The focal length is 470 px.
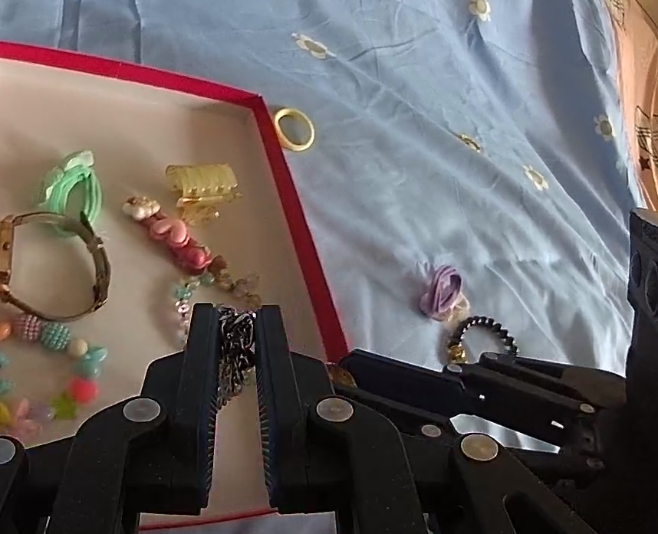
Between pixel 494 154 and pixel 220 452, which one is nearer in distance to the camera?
pixel 220 452

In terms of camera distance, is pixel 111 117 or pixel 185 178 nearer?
pixel 185 178

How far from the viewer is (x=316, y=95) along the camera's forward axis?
1.326ft

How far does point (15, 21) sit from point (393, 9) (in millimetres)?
463

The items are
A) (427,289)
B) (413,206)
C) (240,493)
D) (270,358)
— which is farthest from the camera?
(413,206)

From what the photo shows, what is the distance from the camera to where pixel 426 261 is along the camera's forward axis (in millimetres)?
371

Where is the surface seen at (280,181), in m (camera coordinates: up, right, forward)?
(0.057, -0.032, 0.313)

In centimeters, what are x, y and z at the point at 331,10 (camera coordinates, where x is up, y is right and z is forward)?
(30.3, 1.3, 50.8)

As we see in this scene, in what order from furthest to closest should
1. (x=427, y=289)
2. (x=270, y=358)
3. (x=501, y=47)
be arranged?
(x=501, y=47)
(x=427, y=289)
(x=270, y=358)

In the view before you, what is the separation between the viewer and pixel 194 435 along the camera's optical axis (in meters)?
0.077

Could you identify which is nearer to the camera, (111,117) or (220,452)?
(220,452)

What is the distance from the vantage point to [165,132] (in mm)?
303

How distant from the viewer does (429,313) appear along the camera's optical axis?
328 millimetres

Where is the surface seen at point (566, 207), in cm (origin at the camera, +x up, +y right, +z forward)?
(6.8, 32.6, 58.3)

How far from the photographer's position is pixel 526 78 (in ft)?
2.309

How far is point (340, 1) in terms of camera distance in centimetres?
51.7

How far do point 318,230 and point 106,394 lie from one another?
0.611ft

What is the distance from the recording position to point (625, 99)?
0.842m

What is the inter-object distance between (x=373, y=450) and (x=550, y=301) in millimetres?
404

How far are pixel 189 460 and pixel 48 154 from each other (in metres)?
0.241

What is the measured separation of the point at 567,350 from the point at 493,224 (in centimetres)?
14.2

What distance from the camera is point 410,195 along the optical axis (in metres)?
0.409
